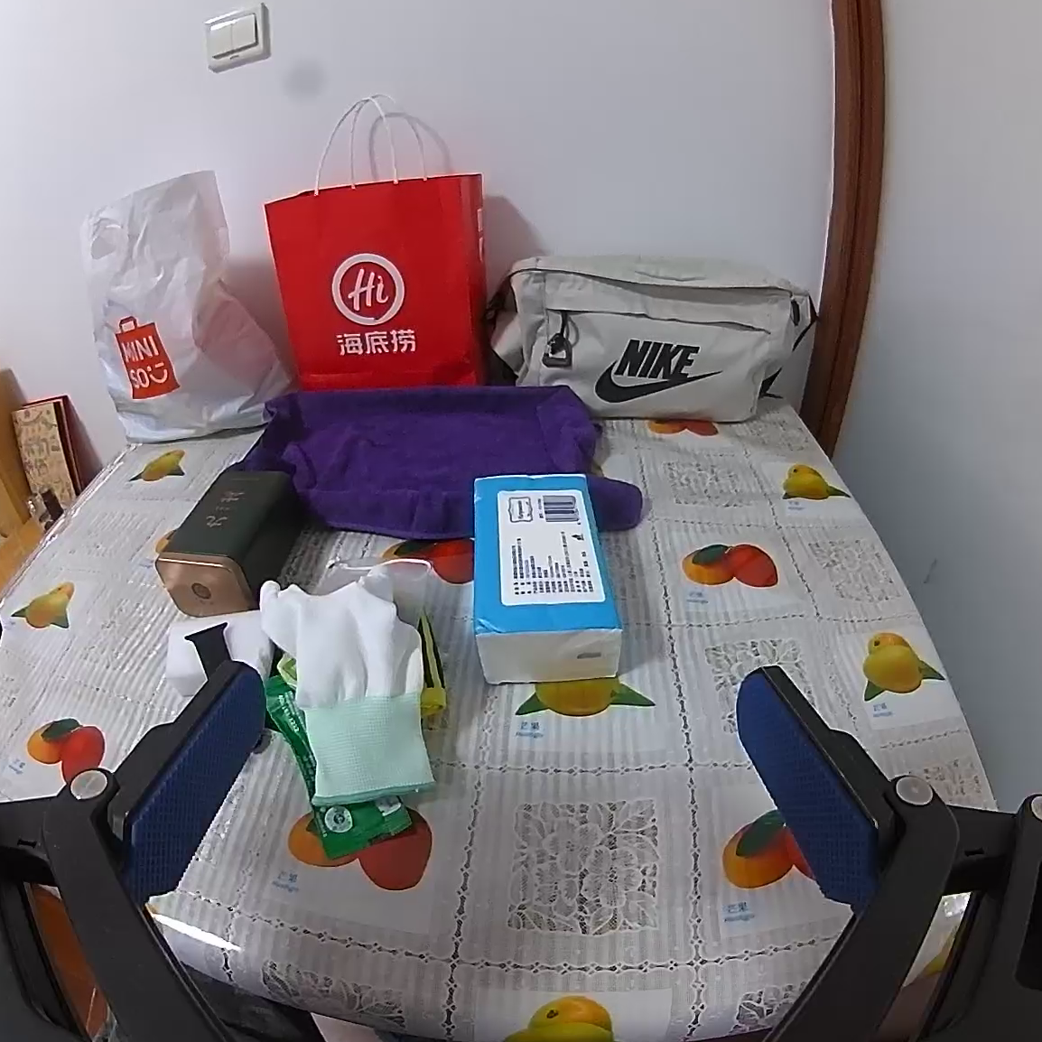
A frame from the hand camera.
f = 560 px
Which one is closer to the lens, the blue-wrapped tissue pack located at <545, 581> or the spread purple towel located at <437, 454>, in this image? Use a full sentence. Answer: Weighing the blue-wrapped tissue pack located at <545, 581> against the spread purple towel located at <437, 454> for camera distance, the nearer is the blue-wrapped tissue pack.
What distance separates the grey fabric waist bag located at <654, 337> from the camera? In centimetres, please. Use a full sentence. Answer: The estimated depth of the grey fabric waist bag located at <654, 337> from the camera is 57.7 centimetres.
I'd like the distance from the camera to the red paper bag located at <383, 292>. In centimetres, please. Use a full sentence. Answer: Seen from the camera, the red paper bag located at <383, 292> lies at a depth of 57.9 centimetres.
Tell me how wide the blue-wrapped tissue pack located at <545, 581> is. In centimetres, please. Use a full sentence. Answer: For the blue-wrapped tissue pack located at <545, 581>, the width is 8.8 centimetres.
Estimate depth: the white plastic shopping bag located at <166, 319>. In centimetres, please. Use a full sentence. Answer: The white plastic shopping bag located at <166, 319> appears at a camera distance of 51.5 centimetres.
